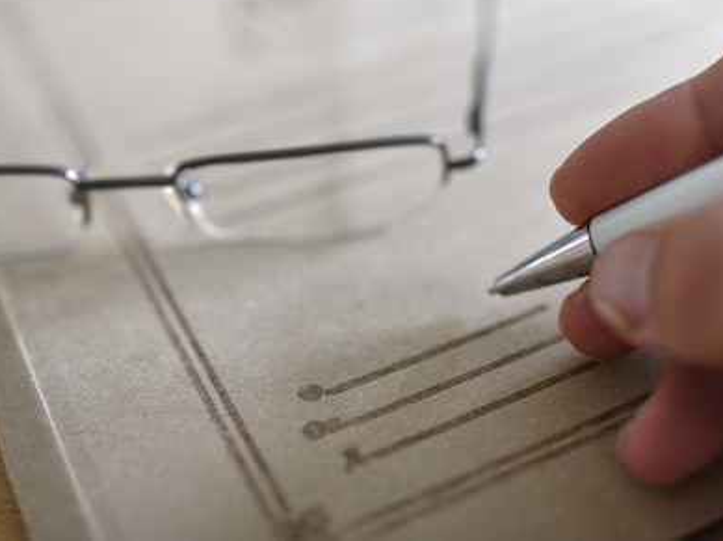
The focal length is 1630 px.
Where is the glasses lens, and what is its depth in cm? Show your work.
Location: (313, 192)
Edges: (183, 205), (443, 177)
Size in the image = √((443 − 183)² + (205 − 177)²) = 262 px
Real size ≈ 4.9 cm
Depth = focal length × real size ÷ size in the image = 1630 × 4.9 ÷ 262 = 30.5 cm
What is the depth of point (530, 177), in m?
0.304
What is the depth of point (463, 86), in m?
0.341
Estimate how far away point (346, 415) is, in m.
0.247
